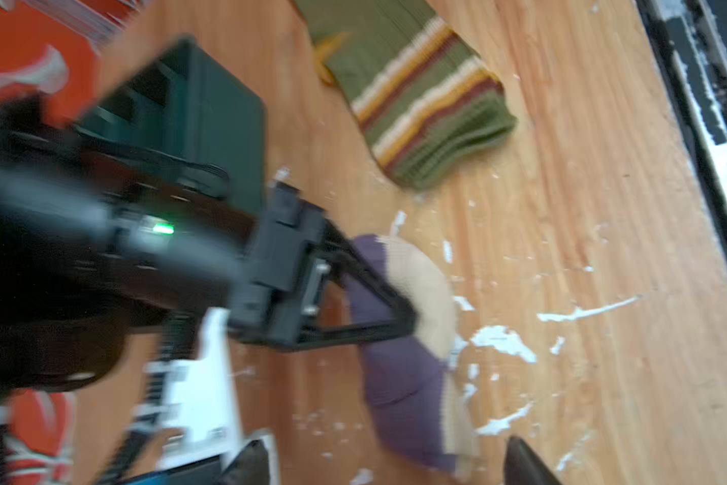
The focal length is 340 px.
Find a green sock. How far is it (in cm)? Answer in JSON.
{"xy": [419, 86], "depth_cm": 25.6}
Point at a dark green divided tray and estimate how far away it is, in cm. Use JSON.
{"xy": [195, 92], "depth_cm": 27.5}
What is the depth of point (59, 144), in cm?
14.7
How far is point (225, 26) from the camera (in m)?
0.417
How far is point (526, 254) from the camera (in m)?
0.214
